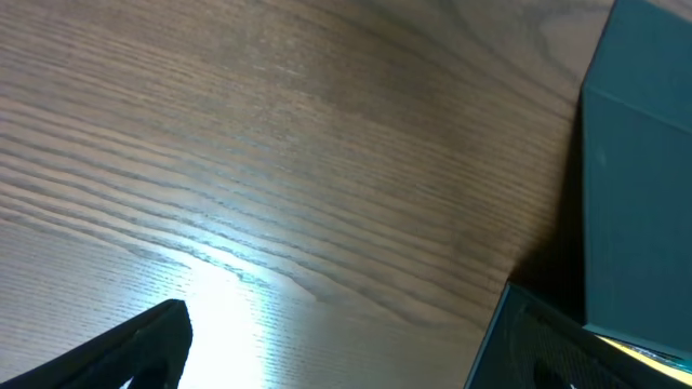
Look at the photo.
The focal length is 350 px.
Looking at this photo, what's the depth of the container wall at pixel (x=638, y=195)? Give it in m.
0.258 meters
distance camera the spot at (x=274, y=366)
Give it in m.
0.273 meters
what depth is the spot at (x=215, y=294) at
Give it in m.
0.259 meters
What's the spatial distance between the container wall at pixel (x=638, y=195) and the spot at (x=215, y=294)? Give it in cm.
32.2 centimeters
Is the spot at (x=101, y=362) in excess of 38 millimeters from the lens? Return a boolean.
True
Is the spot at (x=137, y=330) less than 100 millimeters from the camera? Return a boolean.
True
